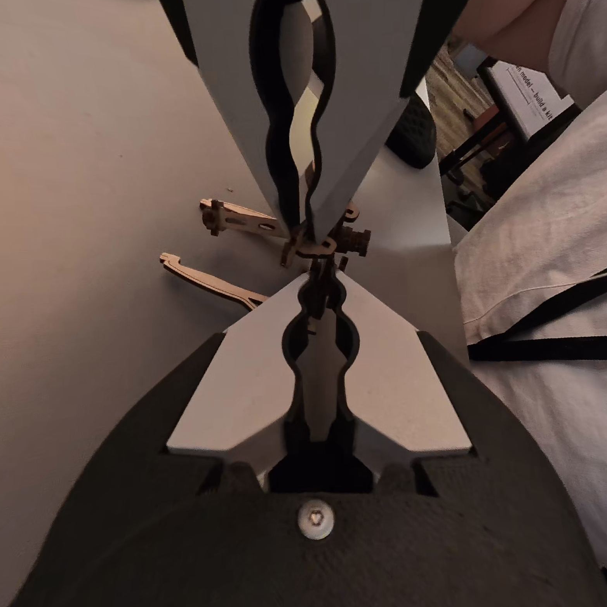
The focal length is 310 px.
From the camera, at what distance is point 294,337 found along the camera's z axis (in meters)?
0.10

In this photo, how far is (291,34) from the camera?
10.4 cm

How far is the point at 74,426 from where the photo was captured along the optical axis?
0.387ft

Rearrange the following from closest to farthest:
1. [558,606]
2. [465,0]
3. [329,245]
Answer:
[558,606] < [465,0] < [329,245]

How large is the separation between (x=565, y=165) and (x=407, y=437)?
11.74 inches

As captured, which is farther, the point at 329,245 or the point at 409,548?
the point at 329,245

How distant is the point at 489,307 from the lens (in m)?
0.27

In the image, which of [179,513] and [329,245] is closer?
[179,513]

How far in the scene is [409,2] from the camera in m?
0.07

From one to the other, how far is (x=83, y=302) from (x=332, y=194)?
108 mm

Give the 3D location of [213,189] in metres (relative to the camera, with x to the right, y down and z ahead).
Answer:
(-0.051, -0.067, 0.186)

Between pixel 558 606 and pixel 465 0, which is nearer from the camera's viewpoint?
pixel 558 606

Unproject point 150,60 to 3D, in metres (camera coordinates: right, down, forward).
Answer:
(-0.091, -0.148, 0.196)

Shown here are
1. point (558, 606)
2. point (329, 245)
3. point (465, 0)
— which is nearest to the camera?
point (558, 606)

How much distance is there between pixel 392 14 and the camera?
0.228 feet

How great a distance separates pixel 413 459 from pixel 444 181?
7.833 ft

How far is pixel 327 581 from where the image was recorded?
0.04m

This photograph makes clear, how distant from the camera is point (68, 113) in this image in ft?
0.52

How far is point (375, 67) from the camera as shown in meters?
0.08

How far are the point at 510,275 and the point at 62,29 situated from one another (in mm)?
336

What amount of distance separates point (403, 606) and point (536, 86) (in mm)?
881

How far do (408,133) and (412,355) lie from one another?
319mm

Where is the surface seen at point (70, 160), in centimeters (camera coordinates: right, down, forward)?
(-10.4, -6.5, 15.0)
